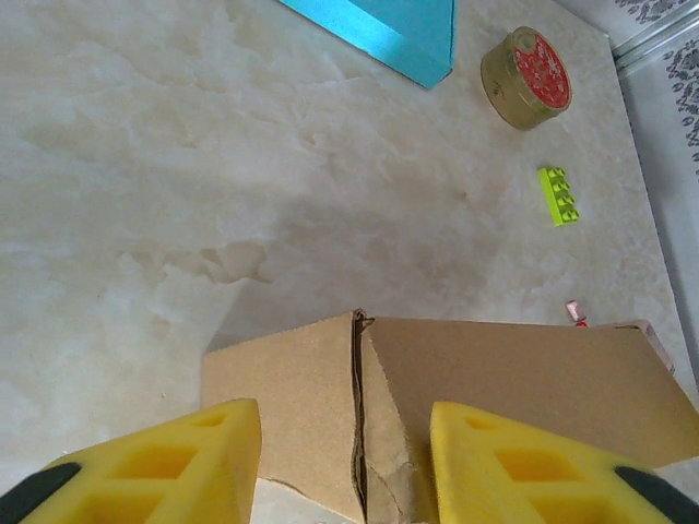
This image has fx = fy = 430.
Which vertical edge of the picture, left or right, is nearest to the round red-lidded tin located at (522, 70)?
Right.
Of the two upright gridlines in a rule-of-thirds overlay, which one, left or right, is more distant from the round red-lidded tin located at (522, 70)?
Left.
